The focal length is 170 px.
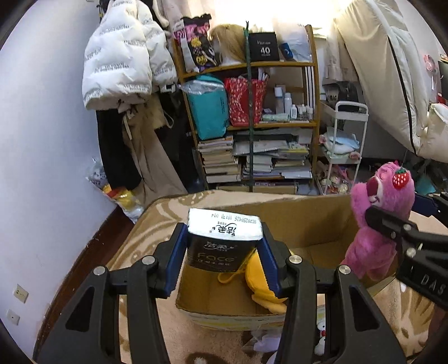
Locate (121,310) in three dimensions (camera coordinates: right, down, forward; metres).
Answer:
(-0.177, 0.227, 0.204)

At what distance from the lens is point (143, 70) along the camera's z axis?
491mm

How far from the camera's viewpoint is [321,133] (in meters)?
0.84

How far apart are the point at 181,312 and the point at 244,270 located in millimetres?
120

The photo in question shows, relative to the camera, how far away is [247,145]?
0.94 m

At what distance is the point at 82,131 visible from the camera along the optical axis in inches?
28.87

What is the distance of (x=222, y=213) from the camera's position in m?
0.10

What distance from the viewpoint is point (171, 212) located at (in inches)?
16.64

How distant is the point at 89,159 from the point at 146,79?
2.068 feet

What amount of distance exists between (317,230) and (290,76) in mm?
995

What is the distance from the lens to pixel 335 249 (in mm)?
237

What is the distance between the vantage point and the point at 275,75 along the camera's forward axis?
88.4cm

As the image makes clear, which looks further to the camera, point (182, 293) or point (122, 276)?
point (182, 293)

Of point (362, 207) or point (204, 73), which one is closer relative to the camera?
point (362, 207)

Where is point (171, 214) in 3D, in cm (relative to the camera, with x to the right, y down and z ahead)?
(-12.4, 7.9, 41.4)

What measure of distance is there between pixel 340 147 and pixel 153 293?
35.15 inches

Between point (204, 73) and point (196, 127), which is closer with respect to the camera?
point (204, 73)
